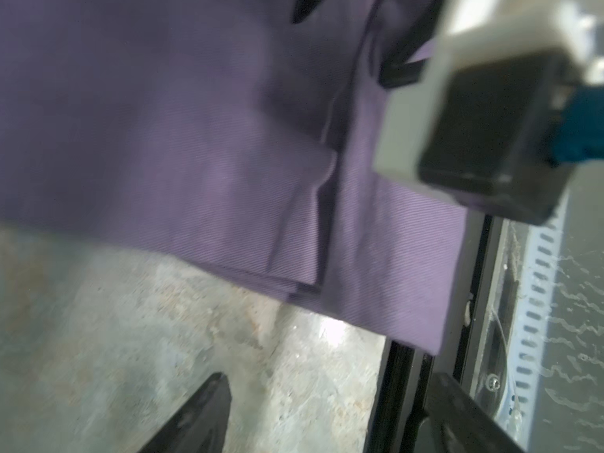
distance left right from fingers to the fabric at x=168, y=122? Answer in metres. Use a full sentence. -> The off-center distance of the fabric at x=168, y=122 from the gripper centerline is 0.087 meters left.
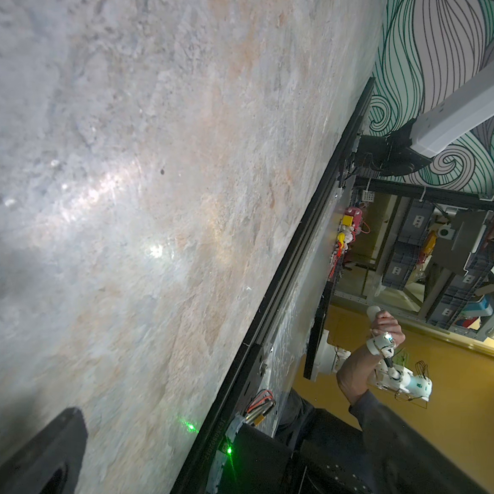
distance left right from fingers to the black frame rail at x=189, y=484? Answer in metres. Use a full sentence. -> The off-center distance of the black frame rail at x=189, y=484 from the gripper centerline is 0.030 meters left.
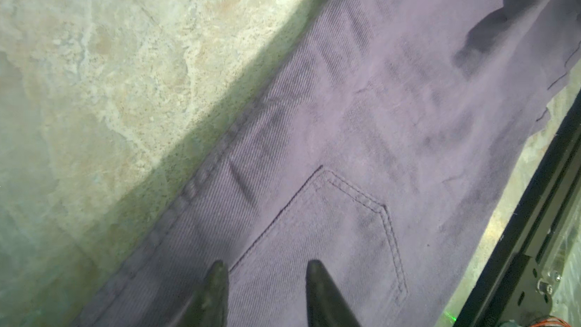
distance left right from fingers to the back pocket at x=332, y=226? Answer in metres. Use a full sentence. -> The off-center distance of the back pocket from the gripper centerline is 0.046 meters right.
